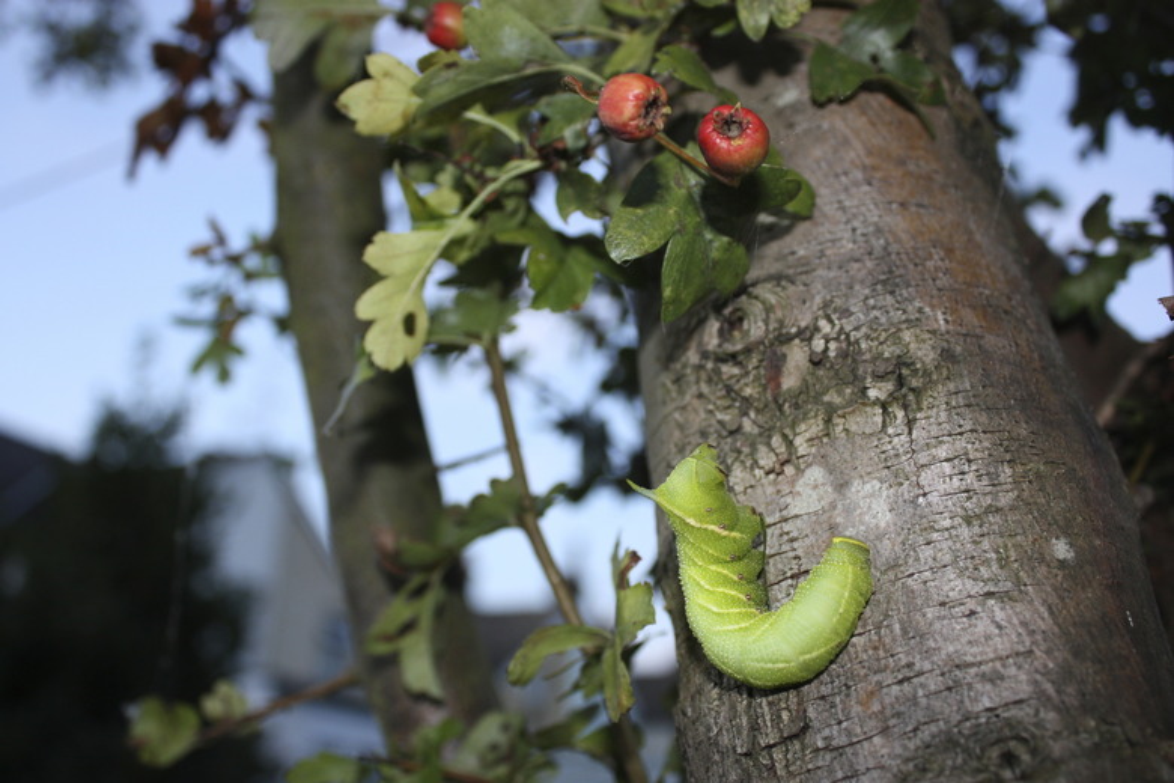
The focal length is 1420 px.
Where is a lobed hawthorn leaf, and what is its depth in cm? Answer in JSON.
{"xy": [401, 292], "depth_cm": 29.1}
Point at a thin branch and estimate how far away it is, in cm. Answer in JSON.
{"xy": [524, 488], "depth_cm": 31.6}
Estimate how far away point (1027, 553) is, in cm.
22.9
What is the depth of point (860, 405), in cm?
24.6
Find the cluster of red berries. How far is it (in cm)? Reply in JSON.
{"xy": [714, 133], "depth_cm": 24.6}
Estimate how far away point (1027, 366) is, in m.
0.252
